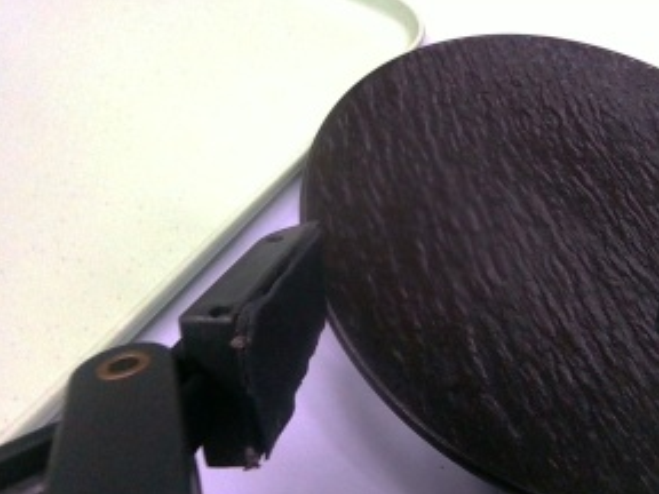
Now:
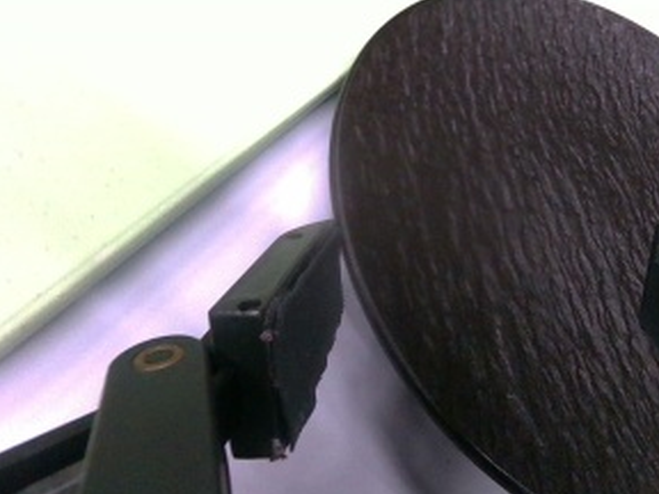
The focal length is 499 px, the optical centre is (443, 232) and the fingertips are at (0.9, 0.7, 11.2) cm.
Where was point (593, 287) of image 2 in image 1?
[569, 287]
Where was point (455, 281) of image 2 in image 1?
[425, 301]
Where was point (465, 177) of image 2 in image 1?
[432, 210]
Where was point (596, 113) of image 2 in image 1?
[558, 130]
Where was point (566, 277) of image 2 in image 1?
[540, 283]
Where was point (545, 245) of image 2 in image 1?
[517, 258]
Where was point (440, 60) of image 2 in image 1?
[398, 115]
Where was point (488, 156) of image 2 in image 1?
[453, 189]
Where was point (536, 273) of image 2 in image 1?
[509, 283]
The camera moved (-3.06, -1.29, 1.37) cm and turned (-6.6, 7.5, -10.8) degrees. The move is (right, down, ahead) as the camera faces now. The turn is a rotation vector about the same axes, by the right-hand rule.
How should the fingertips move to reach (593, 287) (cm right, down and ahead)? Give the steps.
In image 1: (569, 287)
Lens distortion: small
With the camera's turn undone = (569, 287) rotated by (6.6, -7.5, 10.8) degrees = (494, 245)
Shift in x = 494 − 593 = -99 px
Pixels from centre = 494 − 443 = 51 px
Depth = (focal length × move right − pixels from centre × move ahead) / shift = (499 × (-3.06) − 51 × 1.37) / (-99) = (-1526.94 − 69.87) / (-99) = -1596.81 / (-99) = 16.1 cm
Right of the camera = (x − centre x) × depth / focal length = (593 − 443) × 16.1 / 499 = 4.8 cm
Down from the camera = (y − centre y) × depth / focal length = (287 − 232) × 16.1 / 499 = 1.8 cm
From the fingertips = (right, down, depth) − fingertips = (4.8, 1.8, 16.1) − (0.9, 0.7, 11.2) = (3.9, 1.1, 4.9) cm
Between the fingers? no
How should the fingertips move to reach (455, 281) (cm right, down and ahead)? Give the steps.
In image 1: (425, 301)
Lens distortion: small
With the camera's turn undone = (425, 301) rotated by (6.6, -7.5, 10.8) degrees = (352, 233)
Shift in x = 352 − 455 = -103 px
Pixels from centre = 352 − 443 = -91 px
Depth = (focal length × move right − pixels from centre × move ahead) / shift = (499 × (-3.06) − (-91) × 1.37) / (-103) = (-1526.94 − (-124.67)) / (-103) = -1402.27 / (-103) = 13.6 cm
Right of the camera = (x − centre x) × depth / focal length = (455 − 443) × 13.6 / 499 = 0.3 cm
Down from the camera = (y − centre y) × depth / focal length = (281 − 232) × 13.6 / 499 = 1.3 cm
From the fingertips = (right, down, depth) − fingertips = (0.3, 1.3, 13.6) − (0.9, 0.7, 11.2) = (-0.6, 0.6, 2.4) cm
Between the fingers? no
